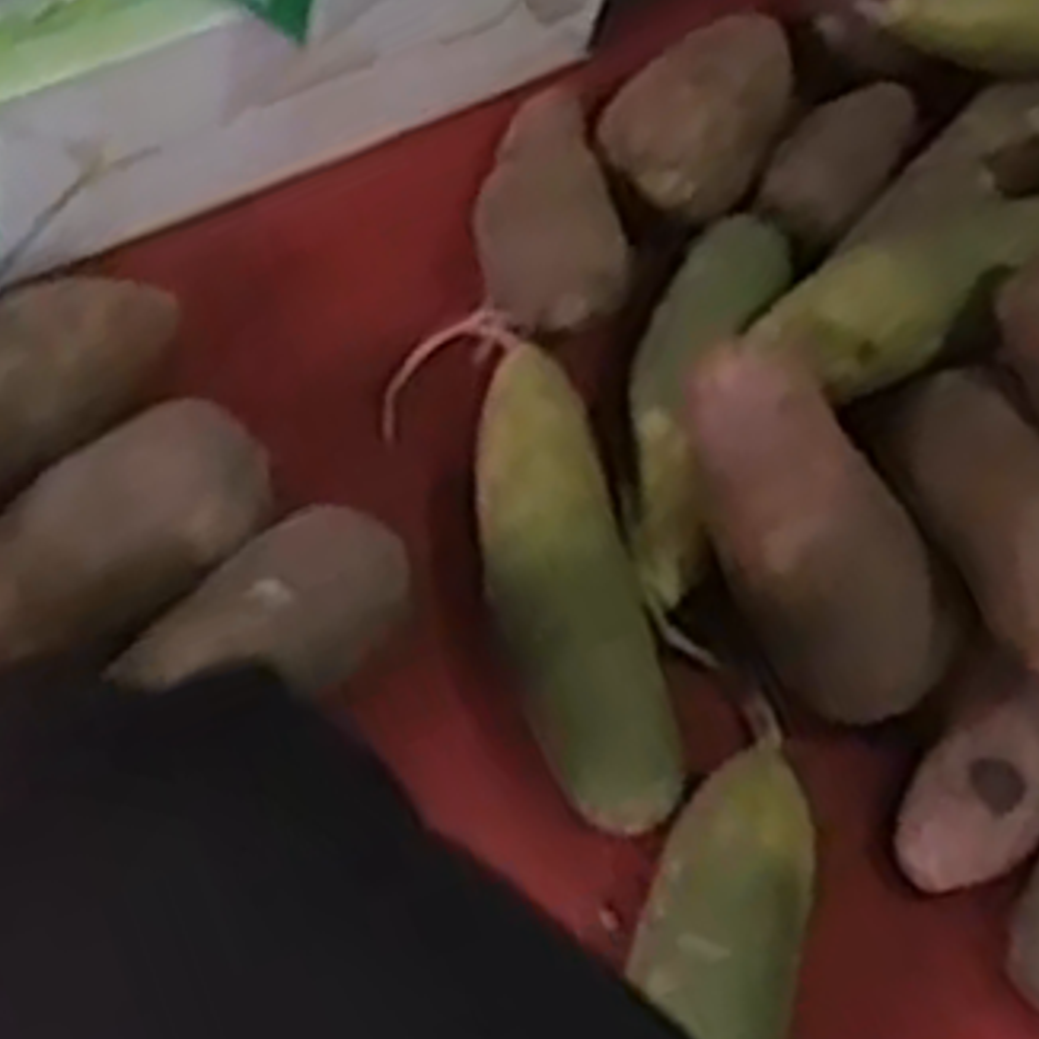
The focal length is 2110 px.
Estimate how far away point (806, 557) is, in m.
0.808
